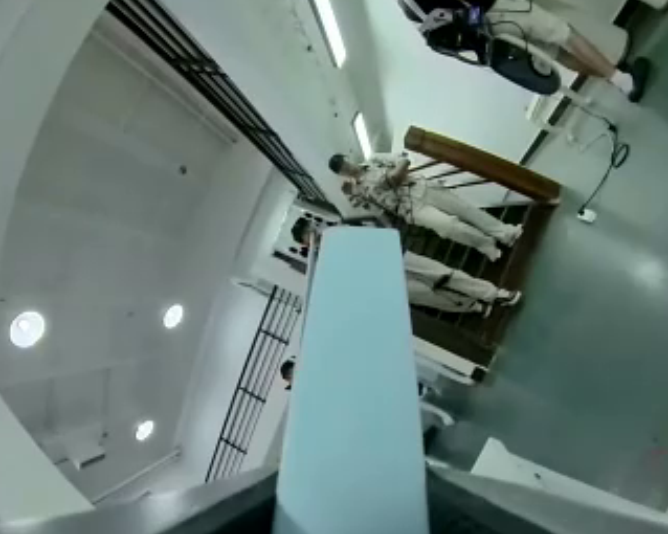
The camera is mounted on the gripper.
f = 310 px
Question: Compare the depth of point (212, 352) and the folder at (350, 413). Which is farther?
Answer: Probably point (212, 352).

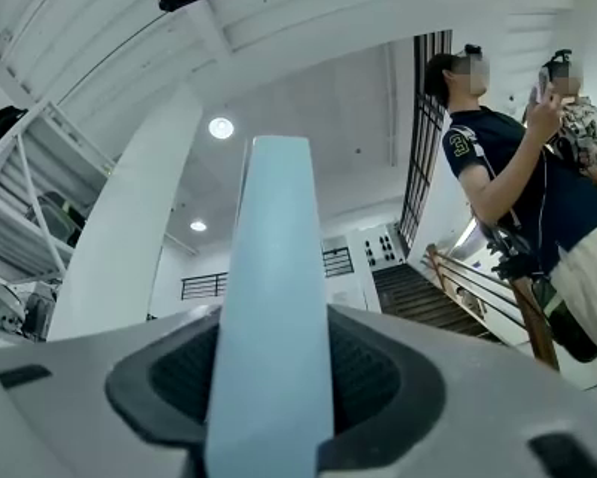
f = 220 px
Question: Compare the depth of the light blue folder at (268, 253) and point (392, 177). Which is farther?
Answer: Probably point (392, 177).

